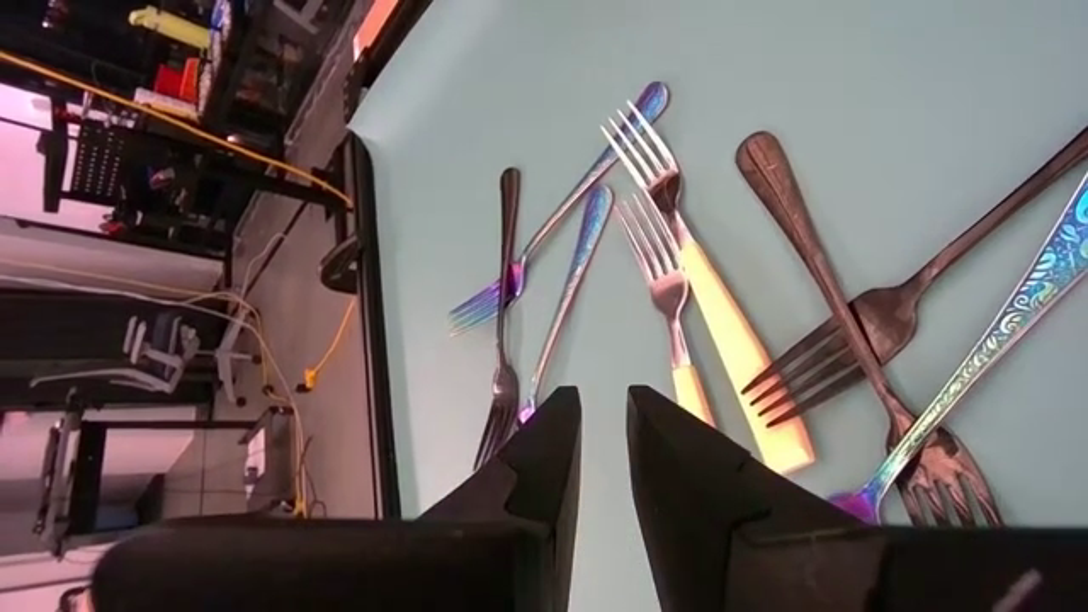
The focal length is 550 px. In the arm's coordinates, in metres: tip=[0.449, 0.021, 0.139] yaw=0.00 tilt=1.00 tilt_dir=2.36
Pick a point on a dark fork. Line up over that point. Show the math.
Dark fork: at (840, 310)
Spot straight below the gripper: (866, 436)
Error right in the image ≈ -0.001 m
Error up in the image ≈ 0.048 m
Image right, in the arm's axes = (cos(yaw), sin(yaw)) = (cos(0.00), sin(0.00)) = (1.000, 0.000)
Image up, in the arm's axes = (-sin(yaw), cos(yaw)) = (0.000, 1.000)
Move = error right × image right + error up × image up = -0.001 × (1.000, 0.000) + 0.048 × (0.000, 1.000) = (-0.001, 0.048) m
Goal = tip + move = (0.449, 0.021) + (-0.001, 0.048) = (0.448, 0.069) m
Length of the move = √((-0.001)² + 0.048²) = 0.048 m
Lined up already (within 0.02 m)? 0.048 ≥ 0.02, so no
